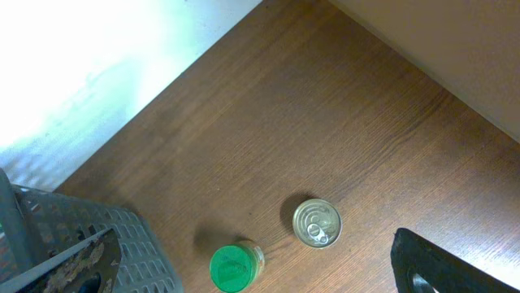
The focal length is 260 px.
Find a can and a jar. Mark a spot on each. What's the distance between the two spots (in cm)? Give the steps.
Can: pixel (316, 223), depth: about 41.6 cm
Jar: pixel (234, 266), depth: about 37.9 cm
Gap in the image plane: about 13.6 cm
Depth gap = 41.6 - 37.9 = 3.7 cm
Total distance = sqrt(gap in the image plane^2 + depth gap^2) = sqrt(13.6^2 + 3.7^2) = 14.1 cm
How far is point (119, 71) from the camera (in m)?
0.483
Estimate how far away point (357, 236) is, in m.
0.426
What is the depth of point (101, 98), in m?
0.499
